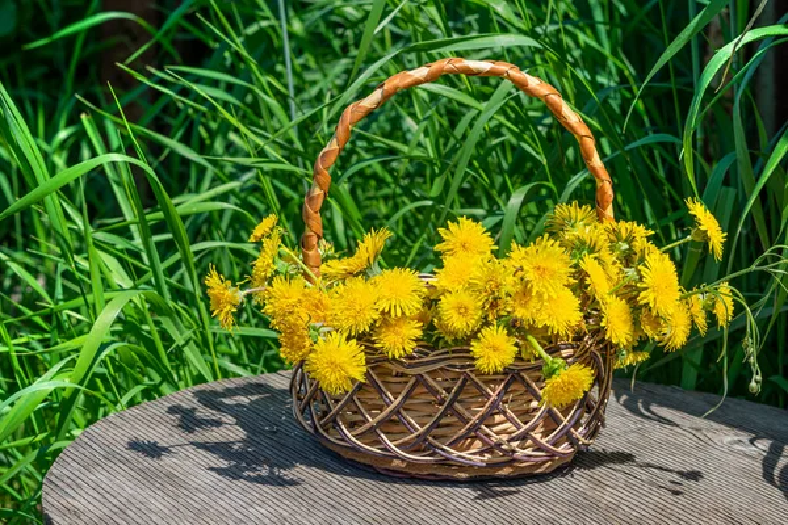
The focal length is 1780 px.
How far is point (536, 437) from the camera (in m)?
1.275
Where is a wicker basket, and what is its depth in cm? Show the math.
Pixel: (444, 381)
Endpoints: (452, 58), (452, 475)
Apparent span = 475 - 58 = 417 px
True span ≈ 29.9 cm
Depth = focal length × true span / apparent span = 1780 × 29.9 / 417 = 127.6 cm
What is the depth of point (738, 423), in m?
1.459
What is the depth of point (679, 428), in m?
1.438
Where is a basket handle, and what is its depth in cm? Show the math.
Pixel: (422, 79)
Endpoints: (314, 166), (569, 108)
Apparent span = √((569 - 314)² + (166 - 108)²) = 262 px
True span ≈ 19.0 cm
Depth = focal length × true span / apparent span = 1780 × 19.0 / 262 = 129.1 cm
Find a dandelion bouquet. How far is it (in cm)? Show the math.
Pixel: (470, 322)
Endpoints: (226, 326), (738, 294)
Apparent span = √((738 - 226)² + (326 - 294)²) = 513 px
True span ≈ 36.2 cm
Depth = focal length × true span / apparent span = 1780 × 36.2 / 513 = 125.6 cm
